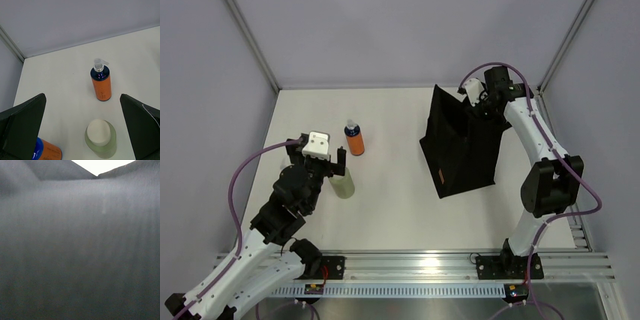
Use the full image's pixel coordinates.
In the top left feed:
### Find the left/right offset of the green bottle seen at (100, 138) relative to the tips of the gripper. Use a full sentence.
Compared with the fingertips, the green bottle seen at (100, 138) sits off to the side by 31 millimetres to the right.

